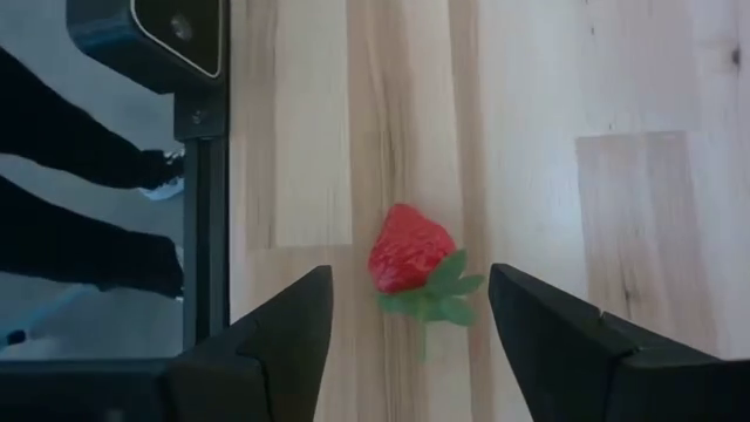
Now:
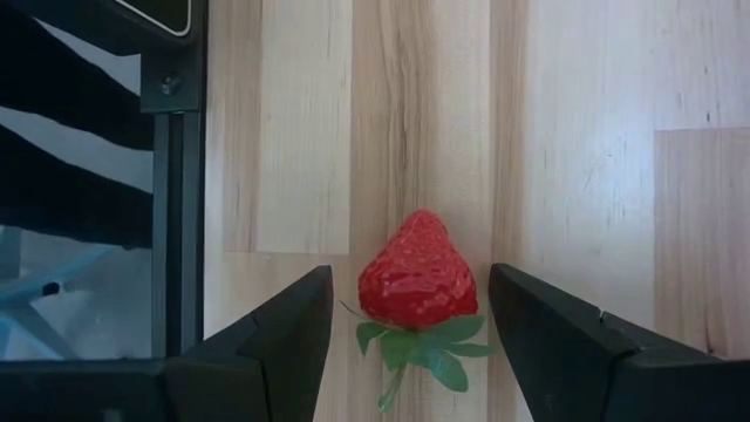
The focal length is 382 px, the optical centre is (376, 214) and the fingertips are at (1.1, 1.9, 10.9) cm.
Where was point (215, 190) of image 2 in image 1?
[238, 201]
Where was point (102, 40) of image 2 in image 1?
[147, 81]
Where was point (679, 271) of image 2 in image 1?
[601, 243]
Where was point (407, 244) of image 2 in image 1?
[399, 233]
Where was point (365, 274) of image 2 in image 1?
[367, 258]
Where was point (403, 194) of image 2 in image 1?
[394, 194]
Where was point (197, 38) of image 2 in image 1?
[223, 79]
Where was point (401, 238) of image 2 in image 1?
[394, 229]
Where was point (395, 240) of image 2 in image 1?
[389, 231]
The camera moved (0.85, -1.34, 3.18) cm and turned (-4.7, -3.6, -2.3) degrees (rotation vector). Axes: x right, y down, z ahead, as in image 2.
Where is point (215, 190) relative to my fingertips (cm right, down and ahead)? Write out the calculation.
Same point in image 1: (238, 201)
Lens distortion: small
Without the rotation = (238, 201) rotated by (4.7, 3.6, 2.3) degrees = (265, 165)
Parallax in x = 265 - 215 = 50 px
Pixels from centre = 265 - 376 = -111 px
Depth = (focal length * move right - pixels from centre * move ahead) / parallax = (382 * 0.85 - (-111) * 3.18) / 50 = (324.7 - (-352.98)) / 50 = 677.68 / 50 = 13.6 cm
Right of the camera = (x - centre x) * depth / focal length = (215 - 376) * 13.6 / 382 = -5.7 cm
Down from the camera = (y - centre y) * depth / focal length = (190 - 214) * 13.6 / 382 = -0.9 cm
Offset = (right, down, depth) - fingertips = (-5.7, -0.9, 13.6) - (1.1, 1.9, 10.9) = (-6.8, -2.8, 2.7) cm
Is that point where the fingertips would close? no
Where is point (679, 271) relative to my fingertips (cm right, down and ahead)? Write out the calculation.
Same point in image 1: (601, 243)
Lens distortion: small
Without the rotation = (601, 243) rotated by (4.7, 3.6, 2.3) degrees = (633, 222)
Parallax in y = 222 - 271 = -49 px
Pixels from centre = 222 - 214 = 8 px
Depth = (focal length * move down - pixels from centre * move ahead) / parallax = (382 * (-1.34) - 8 * 3.18) / (-49) = (-511.88 - 25.44) / (-49) = -537.32 / (-49) = 11.0 cm
Right of the camera = (x - centre x) * depth / focal length = (679 - 376) * 11.0 / 382 = 8.7 cm
Down from the camera = (y - centre y) * depth / focal length = (271 - 214) * 11.0 / 382 = 1.6 cm
Offset = (right, down, depth) - fingertips = (8.7, 1.6, 11.0) - (1.1, 1.9, 10.9) = (7.6, -0.3, 0.1) cm
Is that point where the fingertips would close? no
